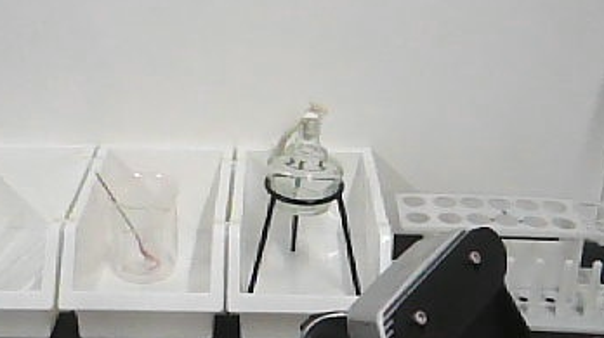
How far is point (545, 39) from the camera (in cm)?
91.7
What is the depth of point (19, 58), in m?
0.938
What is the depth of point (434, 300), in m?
0.333
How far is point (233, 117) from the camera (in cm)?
96.7
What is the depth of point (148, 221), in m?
0.988
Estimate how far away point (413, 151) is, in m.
0.967
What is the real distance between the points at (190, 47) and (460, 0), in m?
0.292
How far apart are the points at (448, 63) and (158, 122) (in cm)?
32.7
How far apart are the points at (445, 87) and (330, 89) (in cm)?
12.5
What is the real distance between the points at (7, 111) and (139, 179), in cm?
16.7
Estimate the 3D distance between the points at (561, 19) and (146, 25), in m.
0.443
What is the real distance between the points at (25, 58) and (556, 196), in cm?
62.2
